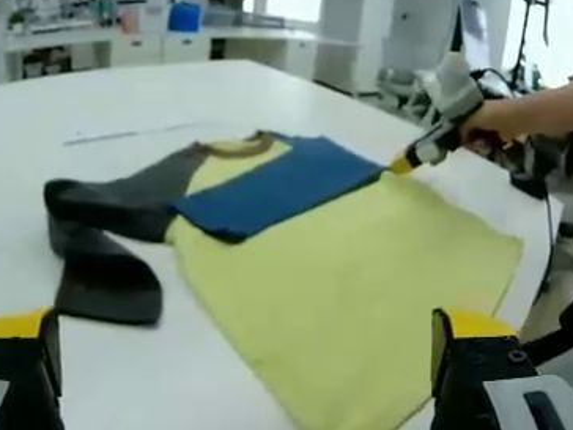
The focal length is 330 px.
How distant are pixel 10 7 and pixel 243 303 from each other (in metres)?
6.330

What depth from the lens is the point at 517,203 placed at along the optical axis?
19.01 inches

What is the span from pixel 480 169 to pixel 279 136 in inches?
16.28

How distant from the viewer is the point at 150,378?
18.7 centimetres

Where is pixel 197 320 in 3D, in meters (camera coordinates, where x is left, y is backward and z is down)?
(0.064, -0.236, 0.080)

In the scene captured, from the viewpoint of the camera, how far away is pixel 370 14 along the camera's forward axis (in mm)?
3726

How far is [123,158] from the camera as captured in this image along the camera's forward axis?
1.377 feet

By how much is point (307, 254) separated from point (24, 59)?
16.398 feet

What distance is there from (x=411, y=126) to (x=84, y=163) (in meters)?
0.693

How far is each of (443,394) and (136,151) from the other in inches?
18.50

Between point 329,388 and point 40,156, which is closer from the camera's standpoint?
point 329,388

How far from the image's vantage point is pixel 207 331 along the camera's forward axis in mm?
229

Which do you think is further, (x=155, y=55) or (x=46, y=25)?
(x=46, y=25)

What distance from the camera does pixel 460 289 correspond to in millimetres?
301

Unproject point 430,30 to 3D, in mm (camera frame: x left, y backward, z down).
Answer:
(-2228, -4077, -2600)

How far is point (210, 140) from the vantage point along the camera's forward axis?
50.8 centimetres

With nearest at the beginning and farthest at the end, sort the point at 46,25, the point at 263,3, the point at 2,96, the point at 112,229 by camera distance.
the point at 112,229 < the point at 2,96 < the point at 46,25 < the point at 263,3

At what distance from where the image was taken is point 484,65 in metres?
0.800

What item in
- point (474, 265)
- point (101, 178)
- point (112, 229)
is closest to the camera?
point (112, 229)

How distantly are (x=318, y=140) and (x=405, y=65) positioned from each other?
483.8cm

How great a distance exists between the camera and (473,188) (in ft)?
1.669

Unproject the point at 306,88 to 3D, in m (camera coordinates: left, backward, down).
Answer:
(-0.061, -0.901, -0.353)
